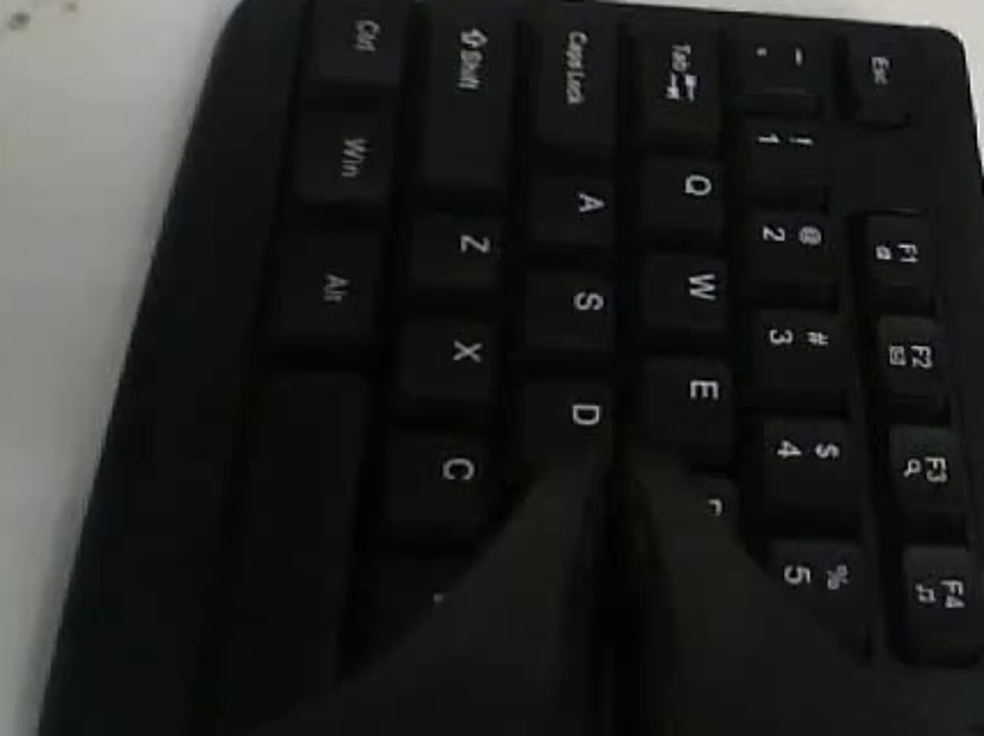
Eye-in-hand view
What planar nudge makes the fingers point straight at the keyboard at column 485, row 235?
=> left 0.8 inches, up 0.5 inches
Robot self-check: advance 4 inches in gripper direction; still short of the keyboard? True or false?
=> false
